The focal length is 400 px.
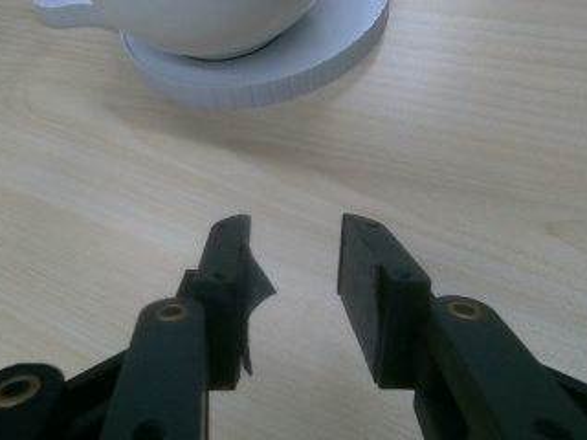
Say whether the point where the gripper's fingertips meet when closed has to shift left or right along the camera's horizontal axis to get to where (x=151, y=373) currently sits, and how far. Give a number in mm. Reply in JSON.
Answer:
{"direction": "left", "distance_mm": 19}

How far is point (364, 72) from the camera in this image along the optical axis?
0.220 m

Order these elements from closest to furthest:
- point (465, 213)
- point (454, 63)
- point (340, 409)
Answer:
point (340, 409) → point (465, 213) → point (454, 63)

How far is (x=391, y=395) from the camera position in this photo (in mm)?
141

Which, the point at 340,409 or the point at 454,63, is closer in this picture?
the point at 340,409

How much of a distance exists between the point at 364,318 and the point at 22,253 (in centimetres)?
17.5

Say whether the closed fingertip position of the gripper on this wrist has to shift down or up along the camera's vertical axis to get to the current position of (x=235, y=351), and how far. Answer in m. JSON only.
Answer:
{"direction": "down", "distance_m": 0.019}

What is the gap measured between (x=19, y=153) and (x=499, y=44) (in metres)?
0.274

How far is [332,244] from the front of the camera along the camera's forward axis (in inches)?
6.76

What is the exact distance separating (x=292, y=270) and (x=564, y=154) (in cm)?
12.8

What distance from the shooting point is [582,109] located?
19.4 cm

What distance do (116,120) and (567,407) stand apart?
232mm

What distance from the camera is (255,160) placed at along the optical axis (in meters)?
0.198

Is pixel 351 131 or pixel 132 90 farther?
pixel 132 90

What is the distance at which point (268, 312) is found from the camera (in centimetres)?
15.9

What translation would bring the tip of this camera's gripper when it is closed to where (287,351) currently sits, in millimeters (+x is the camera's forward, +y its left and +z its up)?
(39, 1, -43)

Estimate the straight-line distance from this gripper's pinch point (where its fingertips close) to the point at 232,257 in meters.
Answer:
0.033

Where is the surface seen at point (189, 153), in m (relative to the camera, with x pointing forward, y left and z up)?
(0.204, 0.054, 0.035)

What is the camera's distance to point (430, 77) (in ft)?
0.702

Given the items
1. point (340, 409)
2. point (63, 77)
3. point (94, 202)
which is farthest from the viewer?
point (63, 77)

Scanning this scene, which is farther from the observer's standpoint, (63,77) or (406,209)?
(63,77)

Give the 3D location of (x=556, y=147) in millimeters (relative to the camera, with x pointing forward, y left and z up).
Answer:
(186, -115, 32)

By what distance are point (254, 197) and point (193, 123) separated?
0.062m

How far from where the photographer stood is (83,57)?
0.255m

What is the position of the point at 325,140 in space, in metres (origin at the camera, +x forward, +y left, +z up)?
(0.200, -0.015, 0.039)

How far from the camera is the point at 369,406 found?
14.0cm

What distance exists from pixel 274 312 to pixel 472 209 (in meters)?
0.093
